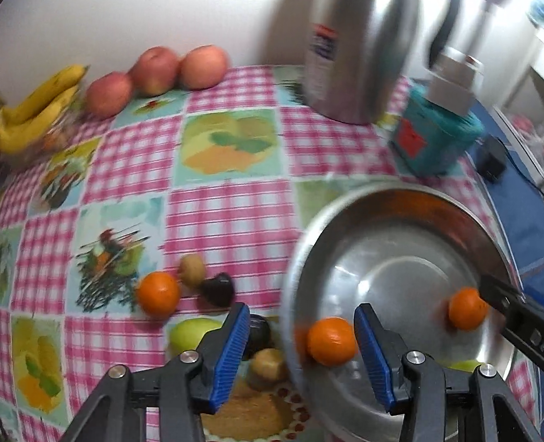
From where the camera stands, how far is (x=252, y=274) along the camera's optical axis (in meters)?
0.209

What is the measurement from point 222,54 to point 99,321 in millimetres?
365

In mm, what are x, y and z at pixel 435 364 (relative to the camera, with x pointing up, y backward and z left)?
(-45, -59, -50)

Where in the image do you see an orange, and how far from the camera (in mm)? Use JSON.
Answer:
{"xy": [331, 341], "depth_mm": 155}

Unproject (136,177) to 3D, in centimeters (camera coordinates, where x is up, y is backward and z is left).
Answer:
(5.1, -25.8, 15.4)

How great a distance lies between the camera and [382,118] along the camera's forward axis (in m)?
0.308

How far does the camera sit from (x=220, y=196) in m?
0.246

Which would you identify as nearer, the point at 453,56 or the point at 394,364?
the point at 394,364

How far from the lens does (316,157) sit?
27.0 cm

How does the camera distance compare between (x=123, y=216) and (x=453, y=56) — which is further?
(x=123, y=216)

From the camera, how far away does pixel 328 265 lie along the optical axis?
0.204 metres

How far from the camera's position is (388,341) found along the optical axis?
0.075m

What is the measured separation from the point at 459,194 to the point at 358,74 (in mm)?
191

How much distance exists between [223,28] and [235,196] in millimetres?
293

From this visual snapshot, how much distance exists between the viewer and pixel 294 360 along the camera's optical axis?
0.482 feet

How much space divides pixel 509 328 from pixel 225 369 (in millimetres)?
141

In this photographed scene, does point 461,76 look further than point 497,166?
No

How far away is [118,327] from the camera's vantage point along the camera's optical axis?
7.24 inches
